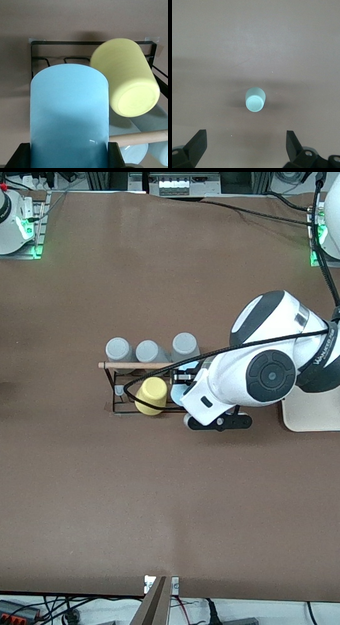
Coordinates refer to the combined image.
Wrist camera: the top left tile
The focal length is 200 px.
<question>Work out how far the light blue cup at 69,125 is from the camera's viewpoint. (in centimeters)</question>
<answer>14.5 centimeters</answer>
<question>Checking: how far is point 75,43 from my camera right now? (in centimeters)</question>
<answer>34.9 centimeters</answer>
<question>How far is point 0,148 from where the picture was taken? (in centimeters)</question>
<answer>42.6 centimeters</answer>
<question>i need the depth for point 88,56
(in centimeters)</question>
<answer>37.0 centimeters</answer>
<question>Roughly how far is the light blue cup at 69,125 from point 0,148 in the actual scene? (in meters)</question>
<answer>0.341 meters</answer>
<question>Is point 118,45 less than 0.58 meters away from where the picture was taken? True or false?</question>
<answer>True</answer>
